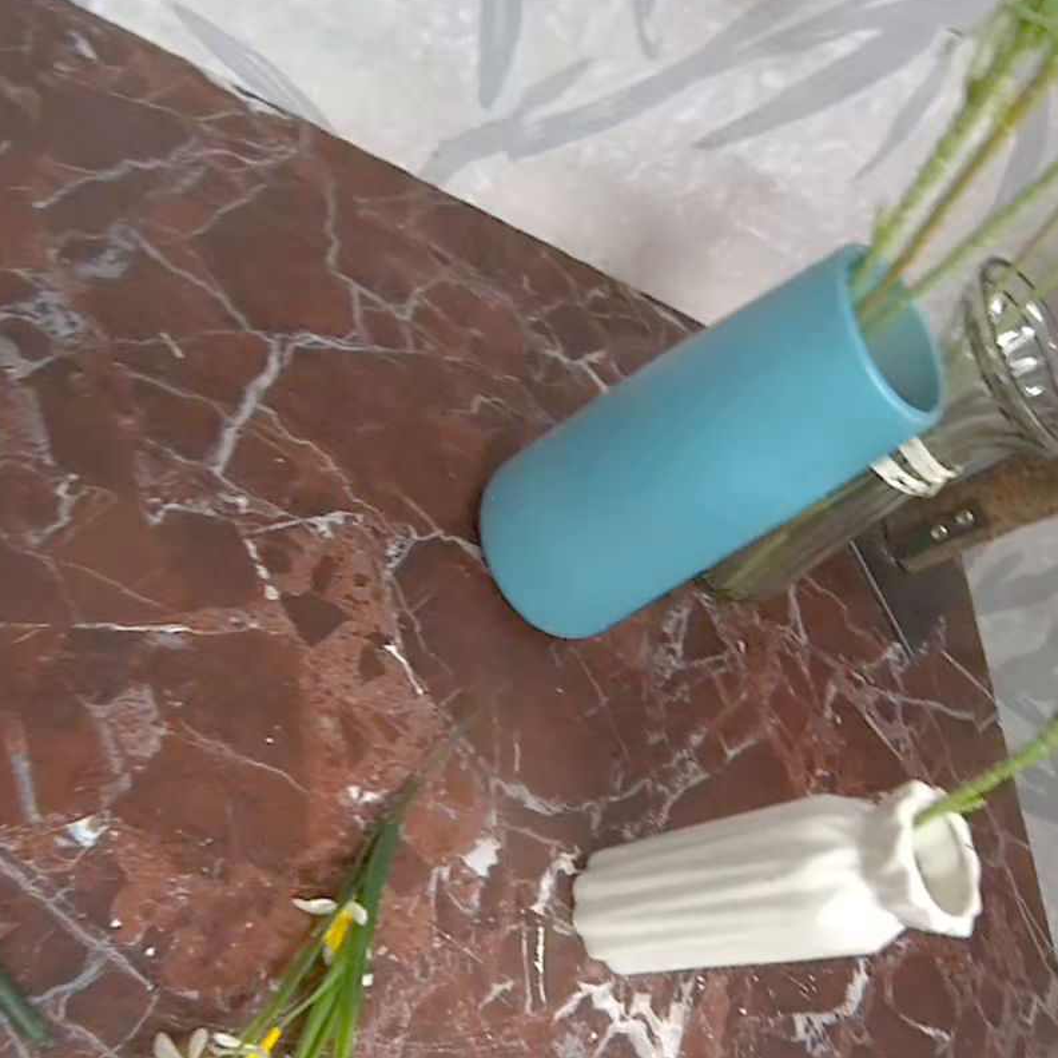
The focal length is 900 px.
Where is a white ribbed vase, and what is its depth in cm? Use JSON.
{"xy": [804, 878], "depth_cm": 34.4}
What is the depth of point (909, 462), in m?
0.474
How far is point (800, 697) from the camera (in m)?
0.619
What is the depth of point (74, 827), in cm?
32.3
